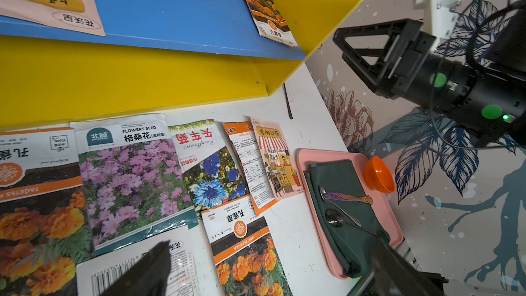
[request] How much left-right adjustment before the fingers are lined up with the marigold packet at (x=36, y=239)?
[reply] left: 0.228 metres
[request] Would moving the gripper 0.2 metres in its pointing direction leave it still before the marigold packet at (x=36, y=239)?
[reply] no
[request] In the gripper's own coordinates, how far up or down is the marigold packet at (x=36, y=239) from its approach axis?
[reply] down: 0.090 metres
